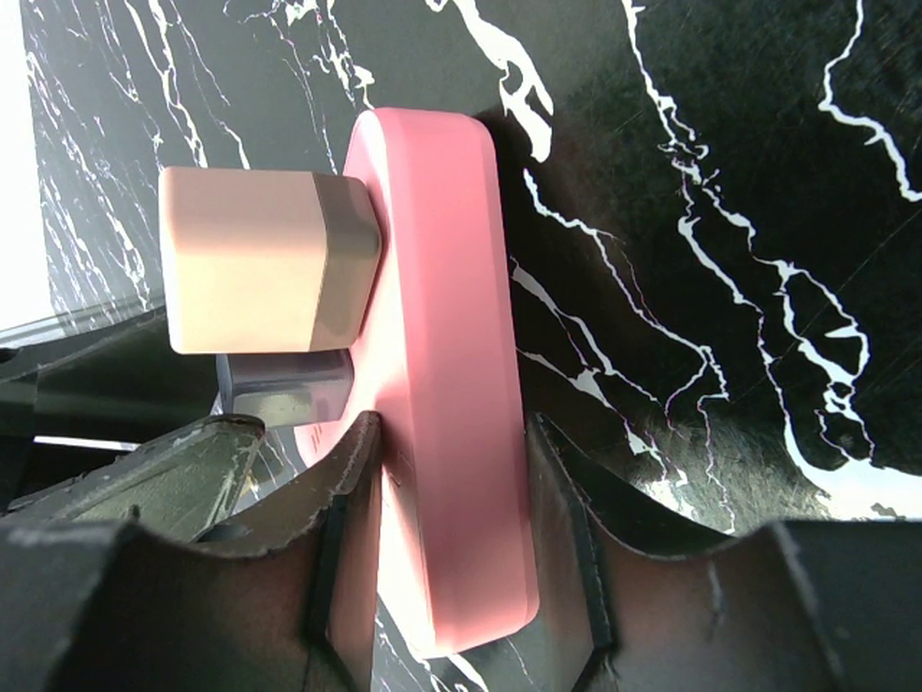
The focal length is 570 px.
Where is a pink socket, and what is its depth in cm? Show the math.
Pixel: (434, 352)
Edge pixels: (382, 108), (429, 654)
Size in pixels = sqrt((429 - 382)^2 + (654 - 108)^2) = 548 px
Real size ≈ 12.7 cm
Depth = focal length * real size / size in pixels = 570 * 12.7 / 548 = 13.2 cm
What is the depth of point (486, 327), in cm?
13.0
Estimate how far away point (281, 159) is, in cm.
22.9
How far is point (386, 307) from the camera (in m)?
0.132
